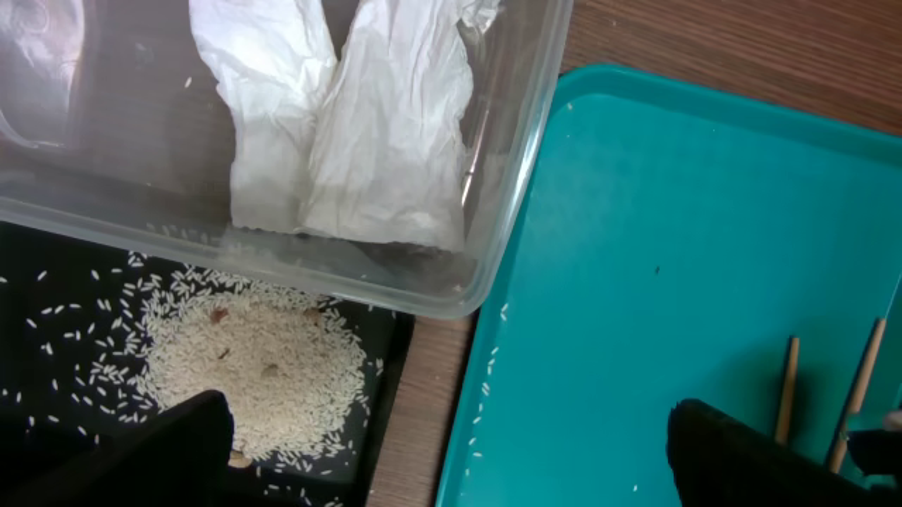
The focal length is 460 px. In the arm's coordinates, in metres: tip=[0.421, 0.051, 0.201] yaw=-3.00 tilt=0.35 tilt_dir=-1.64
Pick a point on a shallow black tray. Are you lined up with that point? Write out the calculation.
Shallow black tray: pixel (35, 252)
Spot straight below the gripper: (431, 306)
Gap right in the picture: about -0.239 m
Gap up in the picture: about 0.012 m
Picture right, in the arm's axes = (cos(yaw), sin(yaw)) = (cos(-3.00), sin(-3.00)) = (-0.990, -0.141)
Picture up, in the arm's axes = (-sin(yaw), cos(yaw)) = (0.141, -0.990)
Move = gap right * picture right + gap up * picture up = -0.239 * (-0.990, -0.141) + 0.012 * (0.141, -0.990) = (0.238, 0.022) m
Target = tip + move = (0.421, 0.051) + (0.238, 0.022) = (0.659, 0.073) m
Distance to move = sqrt(0.238^2 + 0.022^2) = 0.239 m
Lined up (within 0.02 m)? 0.239 >= 0.02, so no
